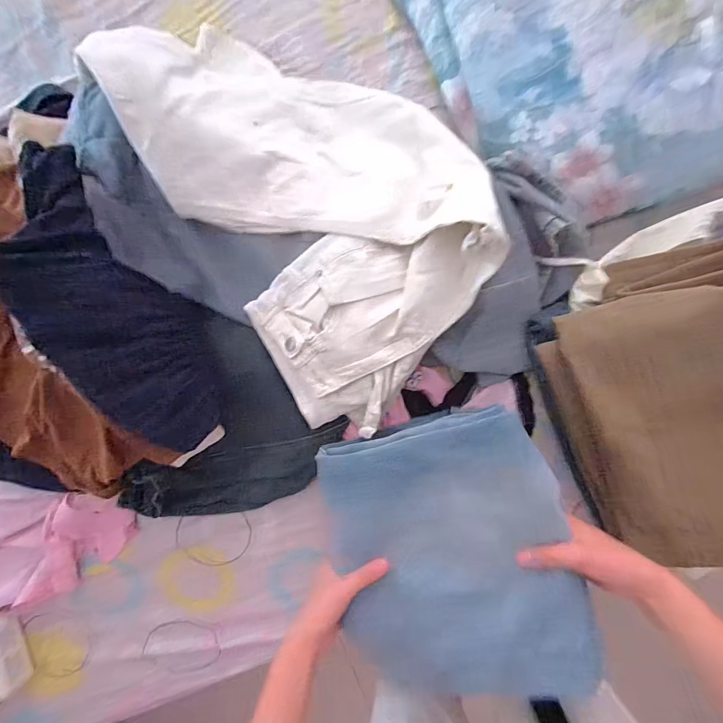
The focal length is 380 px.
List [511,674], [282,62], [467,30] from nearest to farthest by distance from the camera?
1. [511,674]
2. [467,30]
3. [282,62]

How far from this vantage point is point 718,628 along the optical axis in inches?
12.36

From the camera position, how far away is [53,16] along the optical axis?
58.9 cm

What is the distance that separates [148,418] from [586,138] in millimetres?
617

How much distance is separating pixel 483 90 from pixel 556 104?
0.281 ft

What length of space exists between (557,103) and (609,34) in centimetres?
9.1

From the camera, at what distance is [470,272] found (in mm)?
441

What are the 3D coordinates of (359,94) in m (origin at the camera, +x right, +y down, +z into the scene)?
(-0.002, -0.357, 0.511)

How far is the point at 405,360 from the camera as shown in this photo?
0.489m

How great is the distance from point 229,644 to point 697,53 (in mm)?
980

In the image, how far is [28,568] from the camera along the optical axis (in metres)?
0.601

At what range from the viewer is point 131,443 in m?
0.507

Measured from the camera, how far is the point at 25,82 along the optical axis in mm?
583

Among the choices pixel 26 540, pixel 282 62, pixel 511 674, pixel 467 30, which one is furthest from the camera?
pixel 26 540

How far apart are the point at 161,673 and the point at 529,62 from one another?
993mm

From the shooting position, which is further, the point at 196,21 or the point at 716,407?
the point at 196,21

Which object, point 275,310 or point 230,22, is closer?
point 275,310

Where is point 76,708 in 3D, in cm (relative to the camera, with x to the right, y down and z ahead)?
(-44.3, 54.0, 59.8)

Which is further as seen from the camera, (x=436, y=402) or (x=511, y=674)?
(x=436, y=402)

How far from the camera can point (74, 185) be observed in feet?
1.464

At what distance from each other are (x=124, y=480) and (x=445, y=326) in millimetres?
486

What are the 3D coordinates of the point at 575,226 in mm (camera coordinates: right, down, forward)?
(261, -165, 467)

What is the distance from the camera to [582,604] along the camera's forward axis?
379 mm
